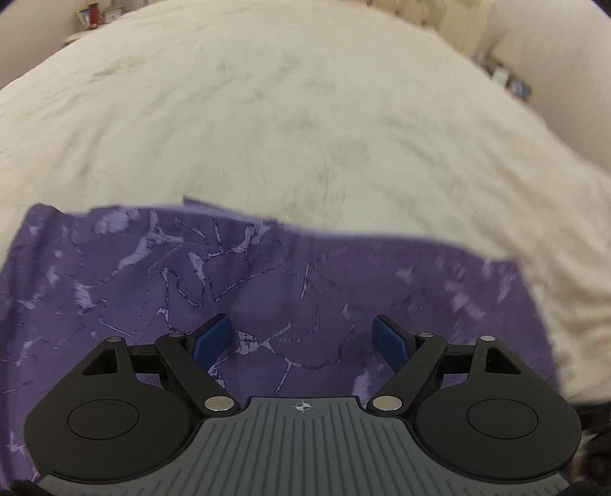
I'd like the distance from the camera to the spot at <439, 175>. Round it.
Roughly 30 cm.

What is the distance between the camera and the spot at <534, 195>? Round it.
Roughly 31 cm.

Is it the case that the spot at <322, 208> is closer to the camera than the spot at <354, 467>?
No.

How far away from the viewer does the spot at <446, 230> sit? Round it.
Roughly 25 cm.

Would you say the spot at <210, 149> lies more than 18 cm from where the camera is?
Yes.

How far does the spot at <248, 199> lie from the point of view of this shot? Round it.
Roughly 23 cm.

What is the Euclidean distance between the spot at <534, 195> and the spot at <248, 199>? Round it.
Roughly 40 cm.

